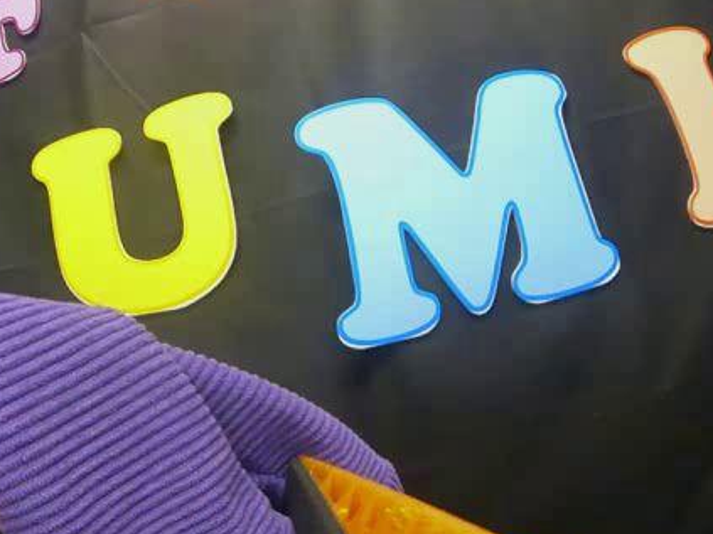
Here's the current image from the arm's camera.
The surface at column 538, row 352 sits 64.3 cm from the camera.
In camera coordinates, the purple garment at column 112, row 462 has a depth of 8.8 cm.
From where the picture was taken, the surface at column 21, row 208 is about 70.8 cm away.
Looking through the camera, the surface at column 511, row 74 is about 66.9 cm away.
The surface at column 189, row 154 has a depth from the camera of 69.9 cm.
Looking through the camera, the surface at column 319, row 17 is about 69.4 cm away.
